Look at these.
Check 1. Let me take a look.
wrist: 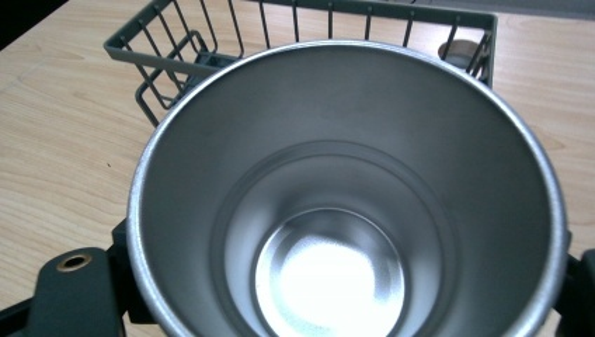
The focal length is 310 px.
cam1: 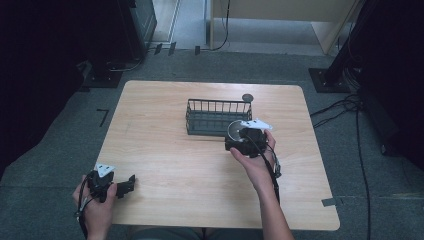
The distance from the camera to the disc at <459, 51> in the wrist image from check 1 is thirty-three centimetres.
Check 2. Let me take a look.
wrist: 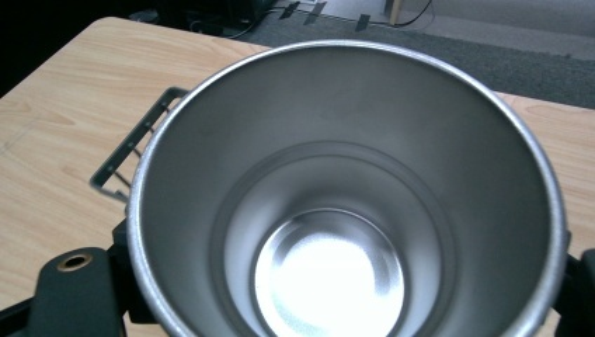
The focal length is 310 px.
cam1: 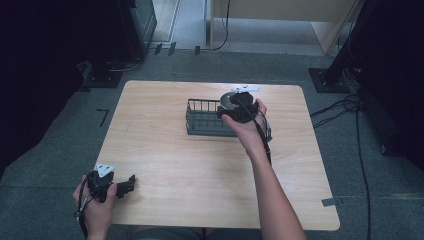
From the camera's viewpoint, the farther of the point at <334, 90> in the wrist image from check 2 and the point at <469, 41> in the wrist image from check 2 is the point at <469, 41> in the wrist image from check 2.
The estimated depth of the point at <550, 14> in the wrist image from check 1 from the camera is one hundred thirty-four centimetres.
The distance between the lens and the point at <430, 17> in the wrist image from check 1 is nineteen centimetres.
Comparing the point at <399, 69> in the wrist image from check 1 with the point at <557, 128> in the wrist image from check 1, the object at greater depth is the point at <557, 128> in the wrist image from check 1.
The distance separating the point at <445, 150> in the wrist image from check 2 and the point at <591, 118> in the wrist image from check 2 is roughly thirty-seven centimetres.
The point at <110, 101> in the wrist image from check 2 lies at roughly thirty-seven centimetres from the camera.
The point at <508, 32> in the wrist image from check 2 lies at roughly one hundred thirty-seven centimetres from the camera.
